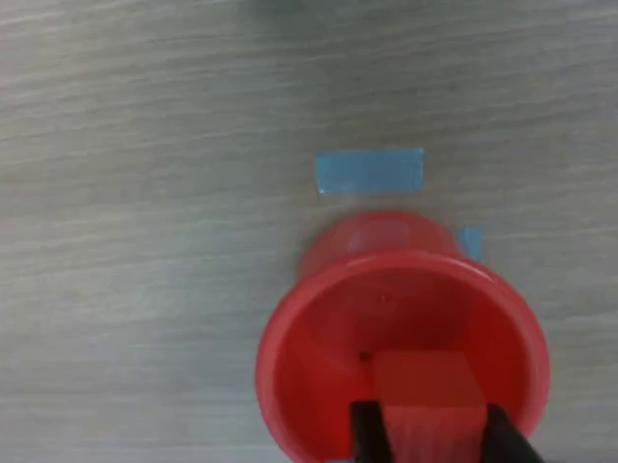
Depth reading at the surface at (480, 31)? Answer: 22.6 centimeters
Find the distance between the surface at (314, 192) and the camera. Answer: 25.0 centimeters
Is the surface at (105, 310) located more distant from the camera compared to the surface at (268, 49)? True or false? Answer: true
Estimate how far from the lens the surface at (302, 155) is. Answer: 24.5 centimeters
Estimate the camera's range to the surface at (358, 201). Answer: 25.0 centimeters
